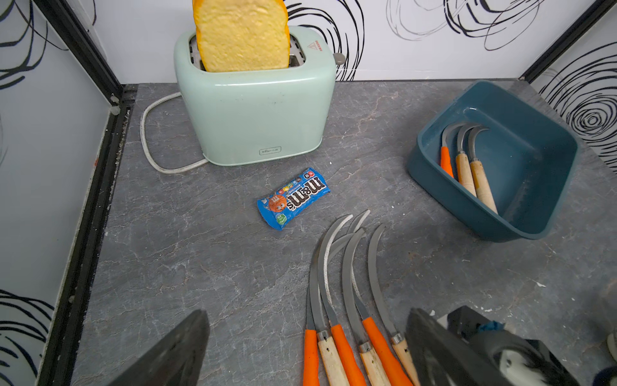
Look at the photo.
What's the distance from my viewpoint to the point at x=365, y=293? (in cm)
~32.9 cm

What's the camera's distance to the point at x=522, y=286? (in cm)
~36.8 cm

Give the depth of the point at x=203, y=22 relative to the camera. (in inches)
~8.7 in

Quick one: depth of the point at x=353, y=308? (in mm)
~308 mm

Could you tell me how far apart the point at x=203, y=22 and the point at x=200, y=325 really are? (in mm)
~262 mm

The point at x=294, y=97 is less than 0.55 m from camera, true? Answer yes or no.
yes

